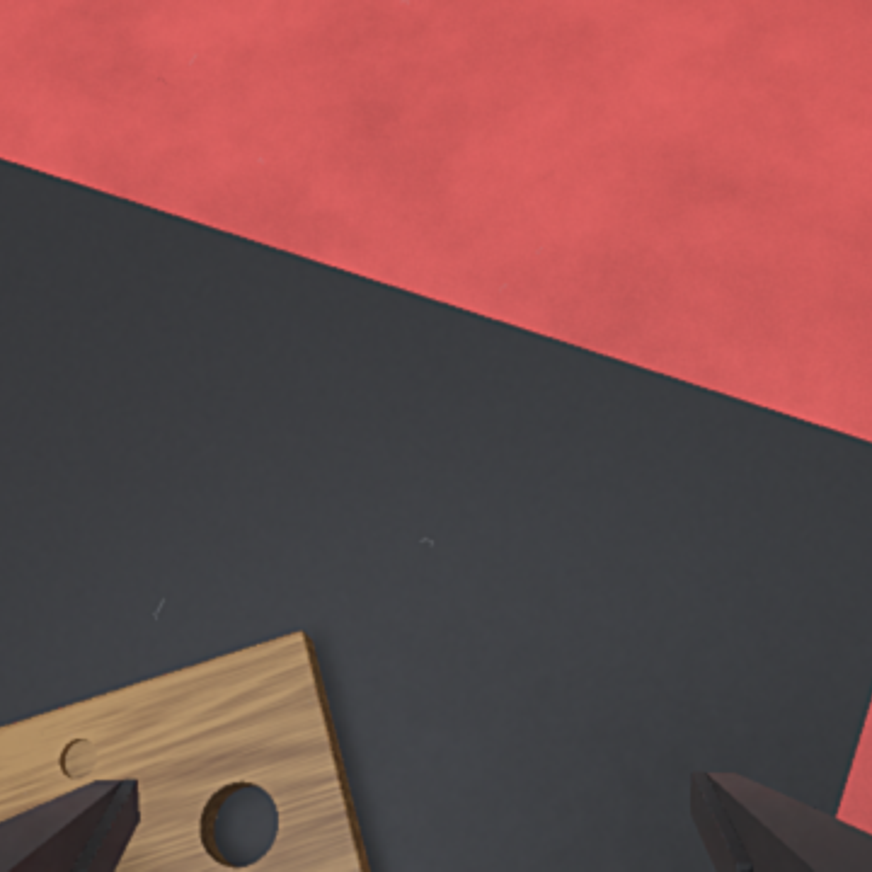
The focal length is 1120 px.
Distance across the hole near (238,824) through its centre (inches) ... 0.9
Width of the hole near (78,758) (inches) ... 0.4
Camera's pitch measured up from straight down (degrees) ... 24
